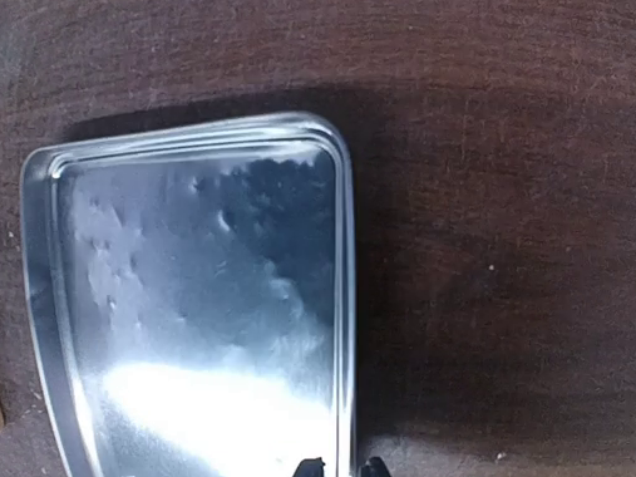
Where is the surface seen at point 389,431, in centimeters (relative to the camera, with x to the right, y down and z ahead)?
(2.0, 5.4, 10.9)

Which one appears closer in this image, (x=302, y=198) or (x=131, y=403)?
(x=302, y=198)

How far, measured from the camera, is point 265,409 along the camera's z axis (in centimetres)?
11.7

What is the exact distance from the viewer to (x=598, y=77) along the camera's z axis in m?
0.085

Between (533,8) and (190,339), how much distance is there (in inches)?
5.24

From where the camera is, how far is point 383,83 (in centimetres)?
10.1

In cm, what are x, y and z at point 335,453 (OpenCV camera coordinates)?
(0.5, 6.2, 11.3)

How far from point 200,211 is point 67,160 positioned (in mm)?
59

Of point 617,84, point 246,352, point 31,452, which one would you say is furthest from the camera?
point 31,452

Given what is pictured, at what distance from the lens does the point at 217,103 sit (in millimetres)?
114

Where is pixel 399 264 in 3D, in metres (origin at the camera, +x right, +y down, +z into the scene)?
(0.020, 0.006, 0.104)

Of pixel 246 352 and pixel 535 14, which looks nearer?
pixel 535 14

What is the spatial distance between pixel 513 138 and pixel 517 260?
0.030 metres

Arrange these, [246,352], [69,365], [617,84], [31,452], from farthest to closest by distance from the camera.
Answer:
[31,452]
[69,365]
[246,352]
[617,84]

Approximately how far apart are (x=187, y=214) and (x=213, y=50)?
48mm

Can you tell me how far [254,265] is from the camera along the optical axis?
113 mm

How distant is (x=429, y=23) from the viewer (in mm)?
96

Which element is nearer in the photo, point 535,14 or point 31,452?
point 535,14

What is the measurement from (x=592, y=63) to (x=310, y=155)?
0.252 feet

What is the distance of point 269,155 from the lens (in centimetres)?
10.9

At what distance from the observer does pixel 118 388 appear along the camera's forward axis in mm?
134

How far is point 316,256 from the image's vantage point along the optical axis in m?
0.108

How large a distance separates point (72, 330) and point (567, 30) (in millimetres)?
184
